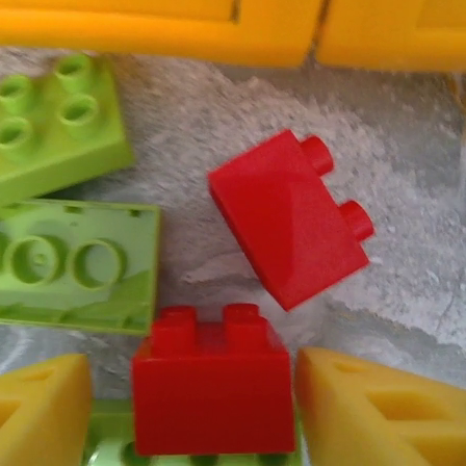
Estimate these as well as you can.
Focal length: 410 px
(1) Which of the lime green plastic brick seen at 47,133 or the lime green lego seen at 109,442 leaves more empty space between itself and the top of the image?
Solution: the lime green lego
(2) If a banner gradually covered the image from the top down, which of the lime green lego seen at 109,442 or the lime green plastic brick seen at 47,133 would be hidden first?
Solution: the lime green plastic brick
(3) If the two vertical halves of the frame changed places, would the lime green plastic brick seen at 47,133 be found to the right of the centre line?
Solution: yes
